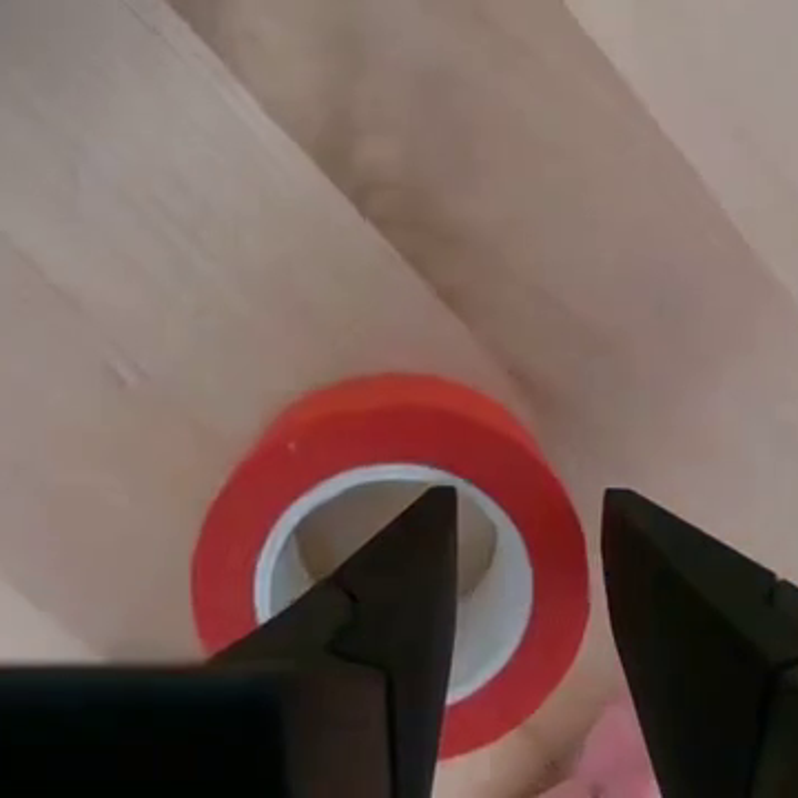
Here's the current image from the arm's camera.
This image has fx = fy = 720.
In which lateral direction, left or right, does the red tape roll at x=242, y=553 sit relative to the gripper?
Left
